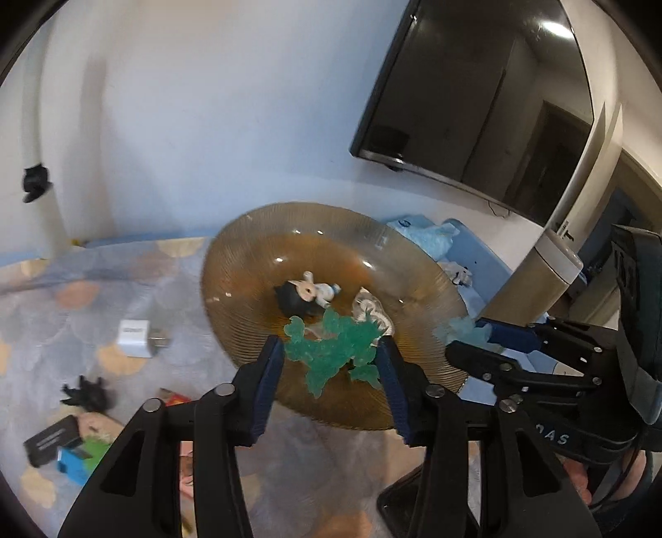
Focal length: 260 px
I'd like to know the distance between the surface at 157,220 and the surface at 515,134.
About 0.563 m.
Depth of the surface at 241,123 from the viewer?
About 0.245 m.
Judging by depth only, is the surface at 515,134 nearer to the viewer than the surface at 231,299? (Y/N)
N.
